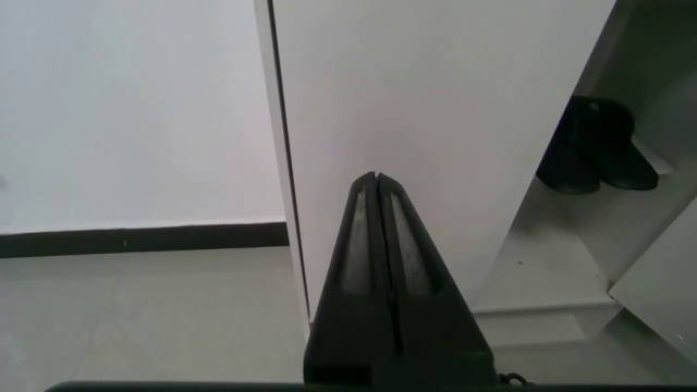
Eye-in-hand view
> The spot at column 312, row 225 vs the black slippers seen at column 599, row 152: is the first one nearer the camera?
Yes.
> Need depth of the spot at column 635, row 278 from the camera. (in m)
About 0.493 meters.
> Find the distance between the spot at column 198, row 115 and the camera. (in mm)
About 564 millimeters.
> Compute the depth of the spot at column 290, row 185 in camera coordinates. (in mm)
About 309 millimeters.
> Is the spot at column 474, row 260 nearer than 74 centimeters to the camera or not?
Yes.
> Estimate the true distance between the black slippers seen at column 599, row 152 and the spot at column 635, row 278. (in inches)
About 7.8 inches.
